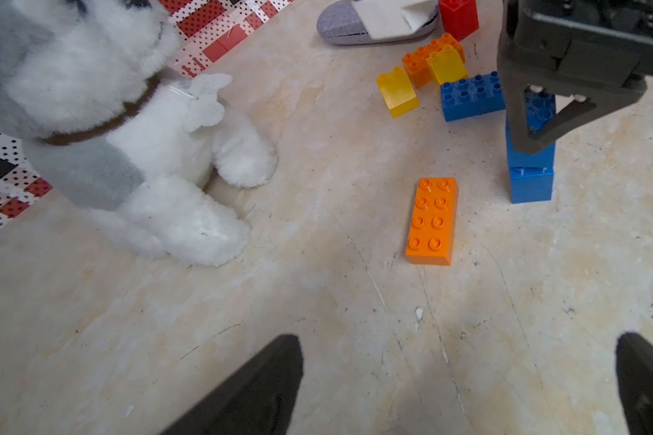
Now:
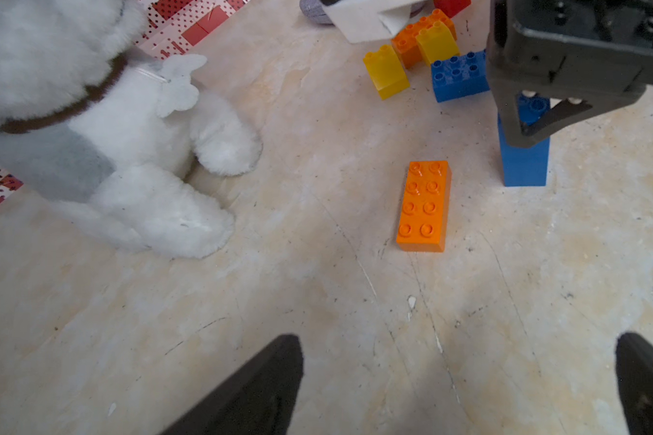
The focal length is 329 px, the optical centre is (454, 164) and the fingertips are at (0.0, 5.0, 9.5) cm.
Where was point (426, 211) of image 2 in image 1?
[434, 225]
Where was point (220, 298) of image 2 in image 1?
[234, 305]
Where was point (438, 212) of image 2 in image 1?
[446, 227]
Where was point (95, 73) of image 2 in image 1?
[133, 91]
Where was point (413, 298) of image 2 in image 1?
[420, 309]
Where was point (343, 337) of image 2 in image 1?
[353, 346]
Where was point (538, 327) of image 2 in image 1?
[541, 340]
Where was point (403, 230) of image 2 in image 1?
[412, 243]
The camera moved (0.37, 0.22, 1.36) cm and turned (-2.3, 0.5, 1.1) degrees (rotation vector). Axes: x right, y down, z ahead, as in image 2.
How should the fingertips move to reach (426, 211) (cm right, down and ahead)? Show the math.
Same point in image 1: (434, 225)
Lens distortion: small
Without the rotation = (434, 225) rotated by (2.3, -0.5, -1.1) degrees = (432, 212)
Disparity in x = 432 - 426 = 6 px, too small to triangulate
Estimated depth: about 23.7 cm
Right of the camera: about -2.0 cm
Down from the camera: about 3.2 cm
From the fingertips = (right, down, depth) - fingertips = (-2.0, 3.2, 23.7) - (0.0, 5.0, 9.5) = (-2.0, -1.8, 14.2) cm
Would the fingertips close on that exact spot? no
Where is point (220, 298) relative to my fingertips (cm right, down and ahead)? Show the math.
Same point in image 1: (234, 305)
Lens distortion: small
Without the rotation = (234, 305) rotated by (2.3, -0.5, -1.1) degrees = (236, 295)
Disparity in x = 236 - 220 = 16 px
Pixels from centre = 236 - 454 = -218 px
Depth = (focal length * move right - pixels from centre * move ahead) / disparity = (329 * 0.37 - (-218) * 1.36) / 16 = (121.73 - (-296.48)) / 16 = 418.21 / 16 = 26.1 cm
Right of the camera: about -18.7 cm
Down from the camera: about 10.0 cm
From the fingertips = (right, down, depth) - fingertips = (-18.7, 10.0, 26.1) - (0.0, 5.0, 9.5) = (-18.7, 5.0, 16.6) cm
Would the fingertips close on that exact spot? no
